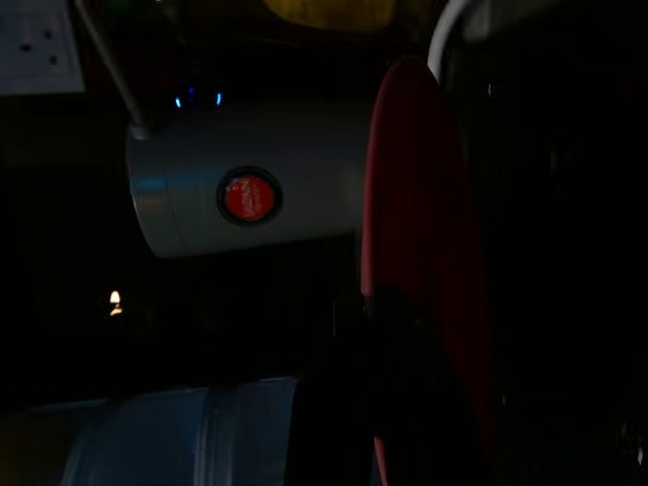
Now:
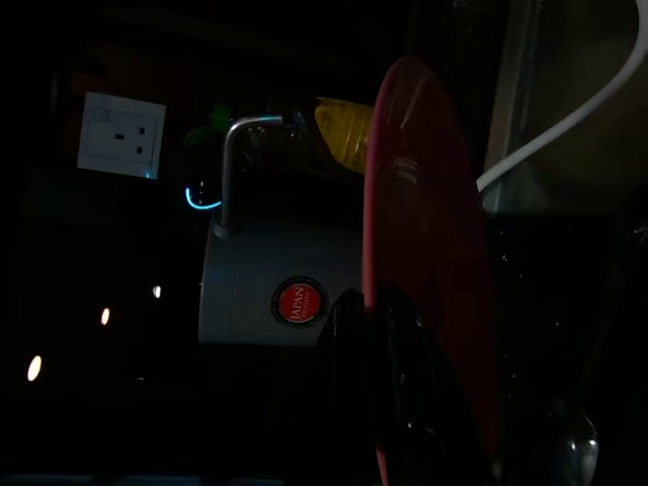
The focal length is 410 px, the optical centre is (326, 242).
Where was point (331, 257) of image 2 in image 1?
[271, 137]
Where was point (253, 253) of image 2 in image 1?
[179, 151]
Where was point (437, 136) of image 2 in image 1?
out of view
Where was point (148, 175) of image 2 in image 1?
[72, 89]
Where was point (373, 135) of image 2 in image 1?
moved
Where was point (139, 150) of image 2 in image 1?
[52, 60]
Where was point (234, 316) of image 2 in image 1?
[182, 225]
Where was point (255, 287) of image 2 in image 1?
[193, 189]
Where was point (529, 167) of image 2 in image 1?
out of view
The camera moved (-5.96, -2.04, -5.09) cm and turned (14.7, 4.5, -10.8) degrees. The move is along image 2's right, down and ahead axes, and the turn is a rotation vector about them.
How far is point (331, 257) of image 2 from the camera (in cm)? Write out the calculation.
Match in image 1: (271, 137)
Lens distortion: small
With the camera's turn undone = (271, 137) rotated by (-14.7, -4.5, 10.8) degrees = (251, 232)
Disparity in x = 251 - 331 = -80 px
Pixels from centre = 251 - 326 = -75 px
Depth = (focal length * move right - pixels from centre * move ahead) / disparity = (410 * (-5.96) - (-75) * (-5.09)) / (-80) = (-2443.6 - 381.75) / (-80) = -2825.35 / (-80) = 35.3 cm
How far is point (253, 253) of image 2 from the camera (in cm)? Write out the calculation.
Match in image 1: (179, 151)
Lens distortion: small
With the camera's turn undone = (179, 151) rotated by (-14.7, -4.5, 10.8) degrees = (157, 227)
Disparity in x = 157 - 253 = -96 px
Pixels from centre = 157 - 326 = -169 px
Depth = (focal length * move right - pixels from centre * move ahead) / disparity = (410 * (-5.96) - (-169) * (-5.09)) / (-96) = (-2443.6 - 860.21) / (-96) = -3303.81 / (-96) = 34.4 cm
